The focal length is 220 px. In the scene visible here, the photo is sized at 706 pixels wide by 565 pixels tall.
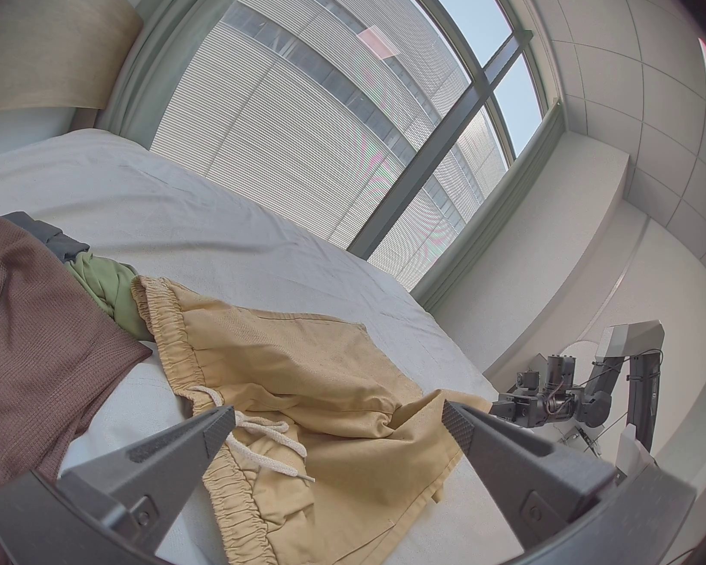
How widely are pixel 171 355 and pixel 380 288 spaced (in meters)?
0.962

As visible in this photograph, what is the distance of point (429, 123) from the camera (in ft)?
3.916

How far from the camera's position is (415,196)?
132.3 centimetres

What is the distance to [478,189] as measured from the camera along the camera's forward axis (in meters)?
1.682

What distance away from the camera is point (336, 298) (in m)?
0.592

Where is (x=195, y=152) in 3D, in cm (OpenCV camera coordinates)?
(-68.3, -59.5, 76.8)

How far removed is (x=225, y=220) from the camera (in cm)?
53.9

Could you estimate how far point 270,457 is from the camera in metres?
0.138

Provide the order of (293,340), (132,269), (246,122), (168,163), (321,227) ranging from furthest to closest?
(321,227) > (246,122) > (168,163) > (293,340) > (132,269)

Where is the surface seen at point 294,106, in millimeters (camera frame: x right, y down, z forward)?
(-258, -840, 878)

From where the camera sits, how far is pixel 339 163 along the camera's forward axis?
114.0cm

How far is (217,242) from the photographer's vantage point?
40.9cm

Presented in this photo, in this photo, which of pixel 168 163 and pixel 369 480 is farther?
pixel 168 163

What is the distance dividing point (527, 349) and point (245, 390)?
96.33 inches

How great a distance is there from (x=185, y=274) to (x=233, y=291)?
8.1 cm

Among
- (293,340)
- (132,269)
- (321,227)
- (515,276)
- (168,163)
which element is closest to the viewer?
(132,269)

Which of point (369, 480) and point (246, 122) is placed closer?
point (369, 480)

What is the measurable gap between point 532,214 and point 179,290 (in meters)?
2.330

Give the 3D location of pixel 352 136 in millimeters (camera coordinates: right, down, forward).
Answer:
(10, -788, 1086)

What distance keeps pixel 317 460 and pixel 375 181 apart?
1.385m

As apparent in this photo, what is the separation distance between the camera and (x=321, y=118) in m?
0.966

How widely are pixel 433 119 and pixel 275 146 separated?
3.205ft

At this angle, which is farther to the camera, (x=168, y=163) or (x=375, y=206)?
(x=375, y=206)
